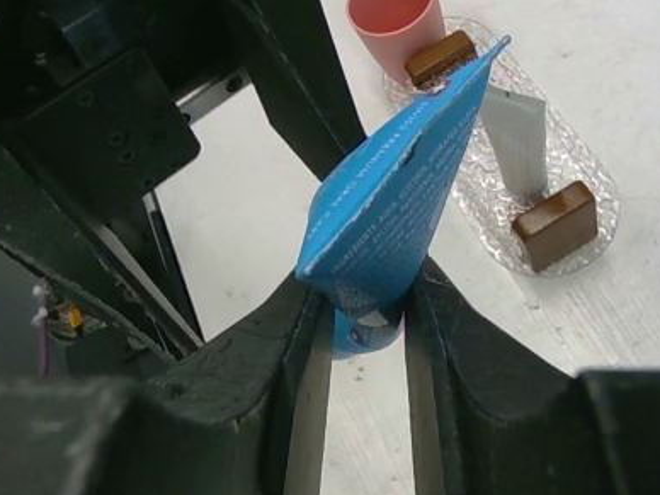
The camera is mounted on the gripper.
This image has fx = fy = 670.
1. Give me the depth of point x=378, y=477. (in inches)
20.7 in
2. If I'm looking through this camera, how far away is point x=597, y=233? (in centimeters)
51.6 cm
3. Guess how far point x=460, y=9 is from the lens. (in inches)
25.4 in
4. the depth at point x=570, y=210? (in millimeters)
455 mm
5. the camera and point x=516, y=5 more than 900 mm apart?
no
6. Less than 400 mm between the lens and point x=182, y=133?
yes
